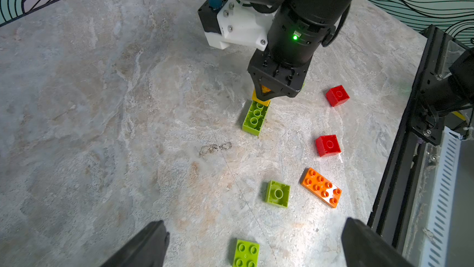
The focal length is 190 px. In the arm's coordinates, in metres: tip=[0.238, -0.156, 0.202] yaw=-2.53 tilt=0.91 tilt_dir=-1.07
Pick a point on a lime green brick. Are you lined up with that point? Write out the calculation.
Lime green brick: pixel (256, 115)
Going straight down, the gripper lands at: (234, 219)
Error right in the picture ≈ 0.031 m
Error up in the picture ≈ 0.158 m
Picture right, in the arm's axes = (cos(yaw), sin(yaw)) = (cos(-2.53), sin(-2.53)) = (-0.819, -0.574)
Picture up, in the arm's axes = (-sin(yaw), cos(yaw)) = (0.574, -0.819)
Move = error right × picture right + error up × picture up = 0.031 × (-0.819, -0.574) + 0.158 × (0.574, -0.819) = (0.065, -0.147) m
Target = tip + move = (0.238, -0.156) + (0.065, -0.147) = (0.303, -0.303) m
Length of the move = √(0.065² + (-0.147)²) = 0.161 m
Lined up (within 0.02 m)? 0.161 ≥ 0.02, so no
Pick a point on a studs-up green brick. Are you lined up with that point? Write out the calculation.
Studs-up green brick: pixel (247, 252)
Going straight down, the gripper lands at: (234, 219)
Error right in the picture ≈ 0.019 m
Error up in the picture ≈ -0.039 m
Picture right, in the arm's axes = (cos(yaw), sin(yaw)) = (cos(-2.53), sin(-2.53)) = (-0.819, -0.574)
Picture up, in the arm's axes = (-sin(yaw), cos(yaw)) = (0.574, -0.819)
Move = error right × picture right + error up × picture up = 0.019 × (-0.819, -0.574) + (-0.039) × (0.574, -0.819) = (-0.038, 0.021) m
Target = tip + move = (0.238, -0.156) + (-0.038, 0.021) = (0.200, -0.135) m
Length of the move = √((-0.038)² + 0.021²) = 0.043 m
Lined up (within 0.02 m)? 0.043 ≥ 0.02, so no
